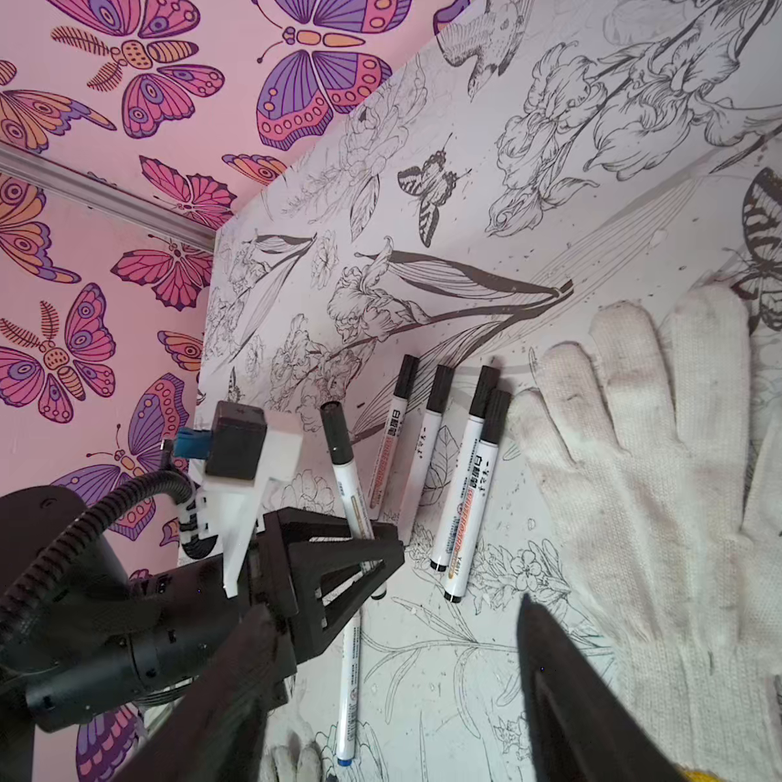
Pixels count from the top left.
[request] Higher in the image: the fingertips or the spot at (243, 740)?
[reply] the fingertips
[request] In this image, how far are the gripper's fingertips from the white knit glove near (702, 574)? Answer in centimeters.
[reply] 18.3
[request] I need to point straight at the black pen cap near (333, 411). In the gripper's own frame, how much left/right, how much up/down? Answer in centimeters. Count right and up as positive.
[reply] -3.8, -4.2
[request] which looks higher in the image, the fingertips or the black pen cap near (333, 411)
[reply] the black pen cap near (333, 411)
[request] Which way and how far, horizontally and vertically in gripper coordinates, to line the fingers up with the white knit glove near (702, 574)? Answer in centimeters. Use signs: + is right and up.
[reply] 14.2, -7.7
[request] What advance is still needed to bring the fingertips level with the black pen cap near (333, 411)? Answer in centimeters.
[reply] 16.3
